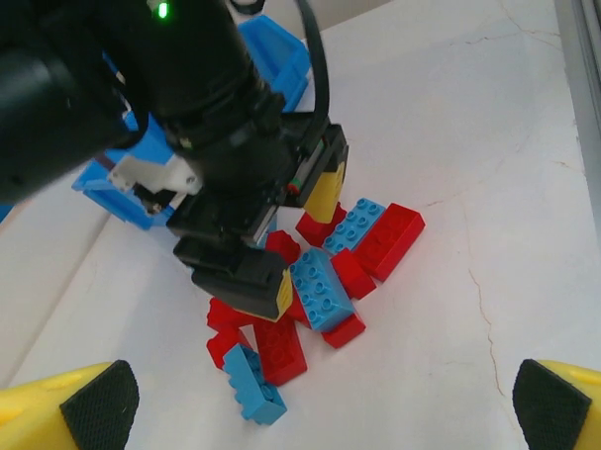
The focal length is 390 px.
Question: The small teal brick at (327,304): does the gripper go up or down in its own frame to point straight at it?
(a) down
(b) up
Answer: a

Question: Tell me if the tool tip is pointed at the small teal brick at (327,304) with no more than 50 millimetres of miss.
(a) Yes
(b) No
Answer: b

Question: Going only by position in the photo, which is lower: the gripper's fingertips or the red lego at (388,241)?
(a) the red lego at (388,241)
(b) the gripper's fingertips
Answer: b

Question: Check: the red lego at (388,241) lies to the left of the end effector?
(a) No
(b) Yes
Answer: a

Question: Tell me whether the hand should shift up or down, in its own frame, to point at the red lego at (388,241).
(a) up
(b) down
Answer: b

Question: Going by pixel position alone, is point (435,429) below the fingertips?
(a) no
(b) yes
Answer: b

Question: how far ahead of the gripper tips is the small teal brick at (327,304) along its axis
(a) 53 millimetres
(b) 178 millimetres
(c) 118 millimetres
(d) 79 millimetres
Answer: b

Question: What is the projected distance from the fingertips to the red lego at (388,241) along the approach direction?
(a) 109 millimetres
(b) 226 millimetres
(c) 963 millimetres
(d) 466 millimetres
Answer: b

